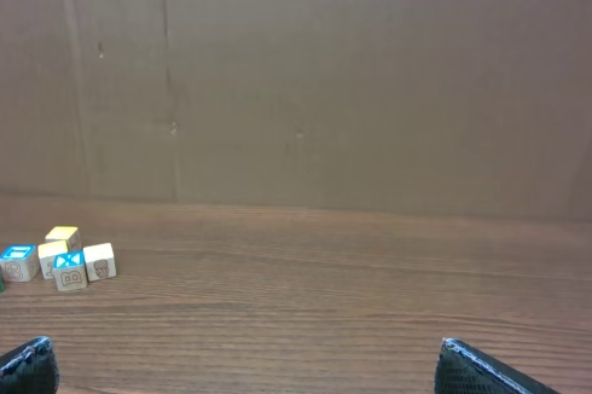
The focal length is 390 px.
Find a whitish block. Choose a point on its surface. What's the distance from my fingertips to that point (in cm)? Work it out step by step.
Where the fingertips would meet: pixel (243, 359), depth: about 9.5 cm
Whitish block: pixel (98, 253), depth: about 44.0 cm
Forward = object depth - fingertip depth = 44.0 - 9.5 = 34.5 cm
Right of the fingertips: about -16.3 cm
Down from the fingertips: about 0.7 cm
Total distance = sqrt(forward^2 + right^2 + down^2) = sqrt(34.5^2 + (-16.3)^2 + 0.7^2) = 38.2 cm
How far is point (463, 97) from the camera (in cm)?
52.8
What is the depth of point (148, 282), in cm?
44.1
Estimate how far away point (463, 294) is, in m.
0.427
